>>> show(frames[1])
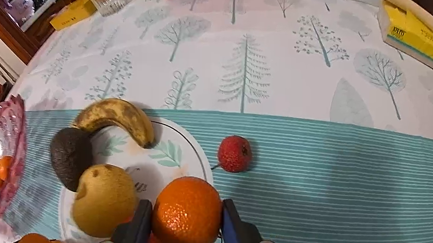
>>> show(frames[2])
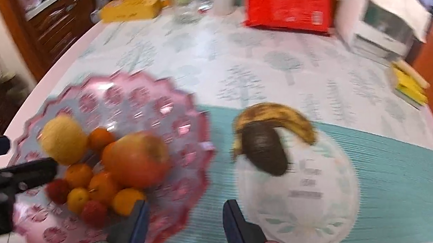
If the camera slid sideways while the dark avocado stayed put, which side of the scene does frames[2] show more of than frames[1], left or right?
Left

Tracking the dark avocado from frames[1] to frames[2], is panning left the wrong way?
Yes

